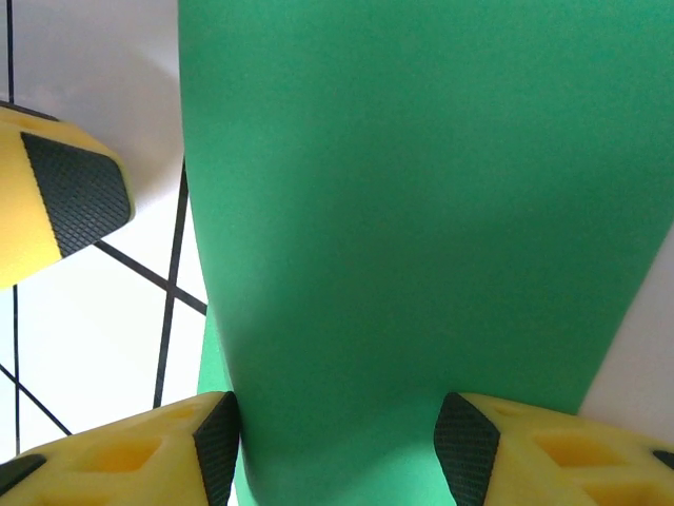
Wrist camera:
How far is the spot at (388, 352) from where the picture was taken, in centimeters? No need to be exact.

9 cm

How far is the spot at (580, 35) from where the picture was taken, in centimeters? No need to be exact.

6 cm

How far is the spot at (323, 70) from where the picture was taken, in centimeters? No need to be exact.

8 cm

